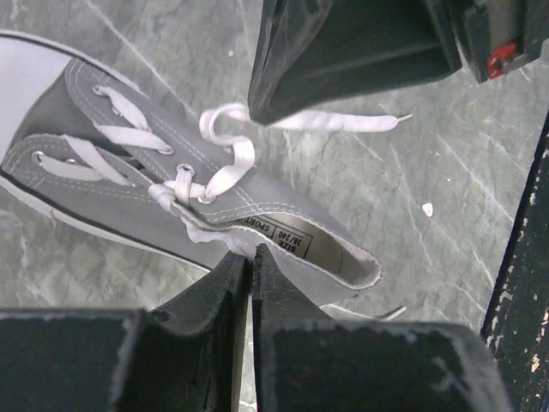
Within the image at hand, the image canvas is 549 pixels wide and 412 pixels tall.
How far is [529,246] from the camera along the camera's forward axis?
0.290 m

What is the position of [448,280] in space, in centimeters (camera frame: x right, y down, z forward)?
(12.8, 5.5, 27.3)

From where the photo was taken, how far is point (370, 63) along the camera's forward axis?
130mm

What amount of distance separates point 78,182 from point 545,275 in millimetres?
337

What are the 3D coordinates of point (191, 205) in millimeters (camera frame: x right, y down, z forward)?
(-40, 0, 177)

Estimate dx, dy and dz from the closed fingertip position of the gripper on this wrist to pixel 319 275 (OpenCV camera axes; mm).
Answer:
(32, 17, 41)

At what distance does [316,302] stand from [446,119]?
0.180 metres

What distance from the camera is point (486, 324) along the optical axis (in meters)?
0.278

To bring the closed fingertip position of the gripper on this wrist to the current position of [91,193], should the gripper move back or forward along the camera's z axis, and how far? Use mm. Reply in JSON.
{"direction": "forward", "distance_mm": 46}

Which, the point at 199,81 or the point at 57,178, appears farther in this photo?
the point at 199,81

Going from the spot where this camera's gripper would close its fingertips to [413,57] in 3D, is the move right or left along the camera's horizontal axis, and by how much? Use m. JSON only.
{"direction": "right", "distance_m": 0.056}

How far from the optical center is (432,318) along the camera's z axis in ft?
0.879

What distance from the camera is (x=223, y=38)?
25.7 centimetres

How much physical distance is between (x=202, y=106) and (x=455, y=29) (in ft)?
0.577

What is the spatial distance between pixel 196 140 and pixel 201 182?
2.9cm

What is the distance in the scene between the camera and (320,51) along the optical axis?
0.397 ft

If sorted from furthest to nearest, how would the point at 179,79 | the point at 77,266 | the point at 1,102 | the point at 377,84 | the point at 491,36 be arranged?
the point at 179,79, the point at 77,266, the point at 1,102, the point at 377,84, the point at 491,36

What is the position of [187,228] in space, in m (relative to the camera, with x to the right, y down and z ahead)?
(-0.044, 0.011, 0.185)

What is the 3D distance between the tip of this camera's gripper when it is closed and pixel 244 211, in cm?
3.8

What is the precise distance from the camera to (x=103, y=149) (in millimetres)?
182

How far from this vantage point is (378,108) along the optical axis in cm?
27.6

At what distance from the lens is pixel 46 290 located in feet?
0.715

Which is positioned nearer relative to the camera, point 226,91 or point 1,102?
point 1,102

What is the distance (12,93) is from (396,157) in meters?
0.242

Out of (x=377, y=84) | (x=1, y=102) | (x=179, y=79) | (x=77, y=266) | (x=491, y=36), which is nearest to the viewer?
(x=491, y=36)

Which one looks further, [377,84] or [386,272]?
[386,272]

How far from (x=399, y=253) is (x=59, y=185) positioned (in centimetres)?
22.2
